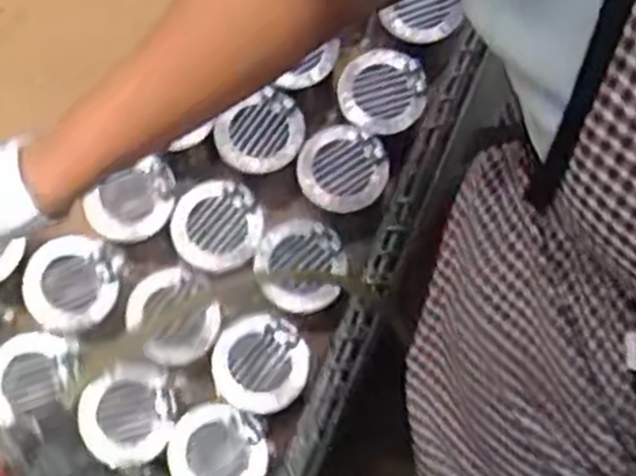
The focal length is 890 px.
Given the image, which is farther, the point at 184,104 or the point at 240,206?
the point at 240,206

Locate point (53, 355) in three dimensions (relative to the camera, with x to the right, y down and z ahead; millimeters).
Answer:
(-246, 110, 825)

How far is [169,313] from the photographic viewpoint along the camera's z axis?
2.766 ft

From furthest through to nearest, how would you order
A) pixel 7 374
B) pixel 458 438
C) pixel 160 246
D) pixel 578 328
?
pixel 160 246 → pixel 7 374 → pixel 458 438 → pixel 578 328

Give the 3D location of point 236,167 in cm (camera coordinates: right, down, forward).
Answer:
(-8.3, -7.1, 90.1)

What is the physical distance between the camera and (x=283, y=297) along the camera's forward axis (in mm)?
841

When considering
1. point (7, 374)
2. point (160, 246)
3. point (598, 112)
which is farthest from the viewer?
point (160, 246)

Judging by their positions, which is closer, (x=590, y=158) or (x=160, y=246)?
(x=590, y=158)

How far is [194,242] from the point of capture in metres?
0.862

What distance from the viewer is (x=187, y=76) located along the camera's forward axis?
0.505 m

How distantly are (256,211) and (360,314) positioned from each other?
0.595 feet

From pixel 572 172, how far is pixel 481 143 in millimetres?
593

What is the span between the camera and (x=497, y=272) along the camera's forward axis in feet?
1.709

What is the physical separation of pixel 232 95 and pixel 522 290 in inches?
7.95

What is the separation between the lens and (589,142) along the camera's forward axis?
0.320 meters

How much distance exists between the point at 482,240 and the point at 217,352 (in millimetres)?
375

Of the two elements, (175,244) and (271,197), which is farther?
(271,197)

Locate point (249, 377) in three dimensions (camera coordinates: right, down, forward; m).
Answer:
(-0.064, 0.131, 0.834)

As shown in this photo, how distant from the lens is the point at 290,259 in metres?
0.858

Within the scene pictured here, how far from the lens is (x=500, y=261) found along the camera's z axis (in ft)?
1.702

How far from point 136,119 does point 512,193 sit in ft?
0.720

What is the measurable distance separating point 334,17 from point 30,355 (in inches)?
18.68

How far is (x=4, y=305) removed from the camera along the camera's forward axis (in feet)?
3.106
